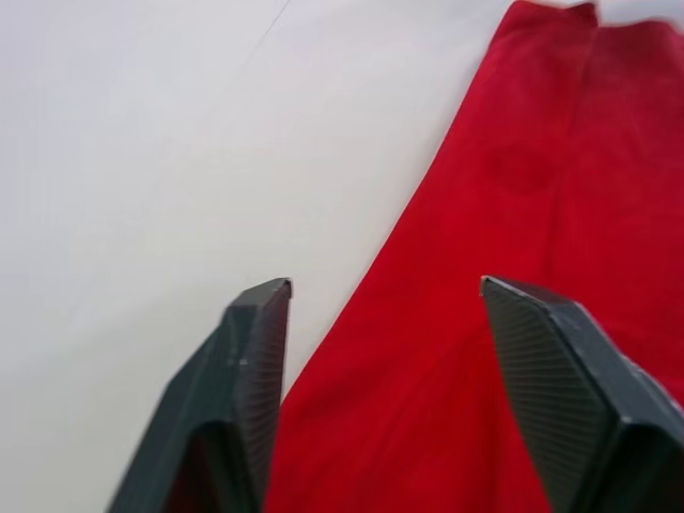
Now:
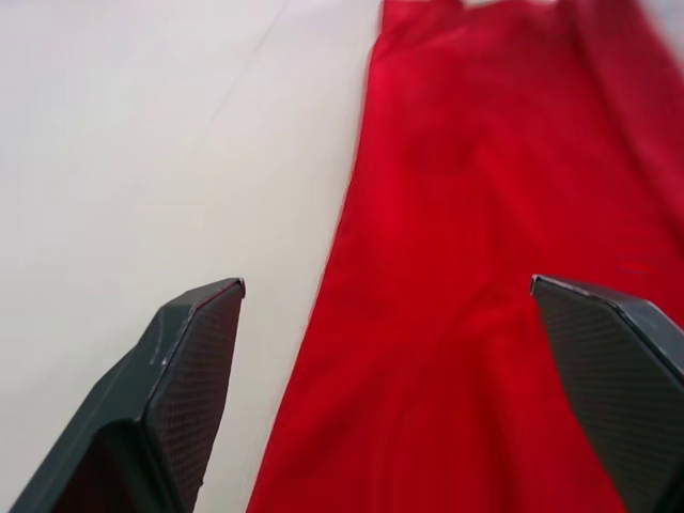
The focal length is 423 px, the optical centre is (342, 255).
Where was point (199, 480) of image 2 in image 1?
on the gripper
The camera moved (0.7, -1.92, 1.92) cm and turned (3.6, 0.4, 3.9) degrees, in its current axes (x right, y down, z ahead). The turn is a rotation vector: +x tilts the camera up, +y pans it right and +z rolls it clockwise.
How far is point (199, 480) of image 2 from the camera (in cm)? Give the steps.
Match in image 1: it moves with the camera, so can't triangulate
Estimated depth ≈ 7.0 cm
